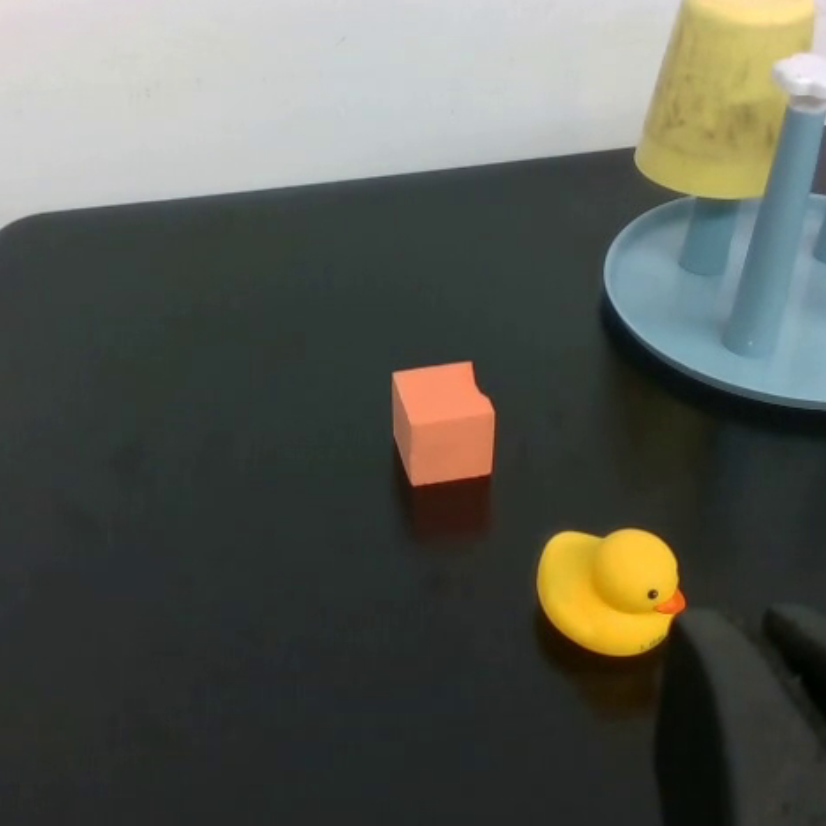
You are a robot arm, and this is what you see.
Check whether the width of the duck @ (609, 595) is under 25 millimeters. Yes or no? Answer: no
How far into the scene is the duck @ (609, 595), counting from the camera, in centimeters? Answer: 38.9
